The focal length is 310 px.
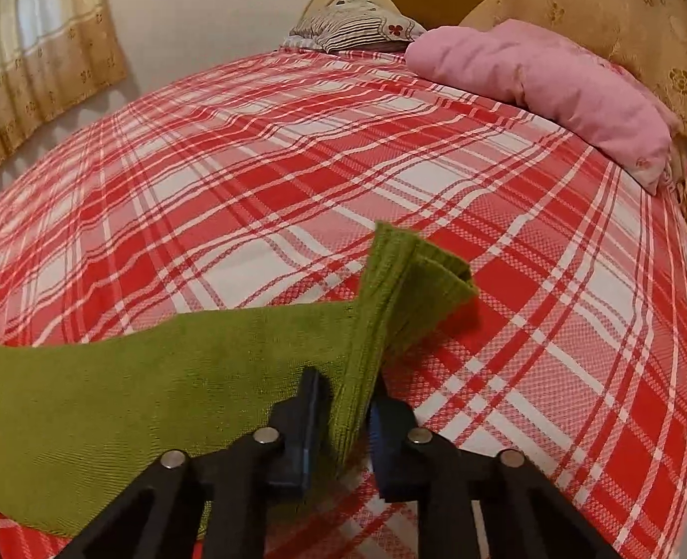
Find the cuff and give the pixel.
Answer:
(409, 282)

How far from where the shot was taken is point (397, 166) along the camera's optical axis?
245 millimetres

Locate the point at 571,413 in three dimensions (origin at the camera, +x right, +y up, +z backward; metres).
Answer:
(0.108, -0.060, -0.104)

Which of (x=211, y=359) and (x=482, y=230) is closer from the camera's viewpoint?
(x=211, y=359)

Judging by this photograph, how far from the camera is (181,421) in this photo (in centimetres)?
10.6

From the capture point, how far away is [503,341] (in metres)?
0.133

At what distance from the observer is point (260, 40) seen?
1598mm

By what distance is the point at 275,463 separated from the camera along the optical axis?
6.6 cm

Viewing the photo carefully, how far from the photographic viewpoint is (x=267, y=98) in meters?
0.420

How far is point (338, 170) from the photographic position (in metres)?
0.242

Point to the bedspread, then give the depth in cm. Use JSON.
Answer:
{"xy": [285, 162], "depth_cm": 25.8}

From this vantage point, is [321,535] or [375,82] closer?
[321,535]

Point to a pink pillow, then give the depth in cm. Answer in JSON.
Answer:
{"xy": [549, 87], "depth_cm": 34.5}

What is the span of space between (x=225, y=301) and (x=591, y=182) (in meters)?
0.374

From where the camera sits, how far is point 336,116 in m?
0.333

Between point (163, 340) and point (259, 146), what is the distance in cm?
22.4

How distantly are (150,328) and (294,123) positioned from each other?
0.282 meters

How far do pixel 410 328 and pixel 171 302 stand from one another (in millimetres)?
133

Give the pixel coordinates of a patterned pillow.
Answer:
[361, 27]

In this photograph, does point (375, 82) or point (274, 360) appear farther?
point (375, 82)

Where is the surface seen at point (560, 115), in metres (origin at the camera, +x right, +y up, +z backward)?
(0.360, 0.279, -0.362)
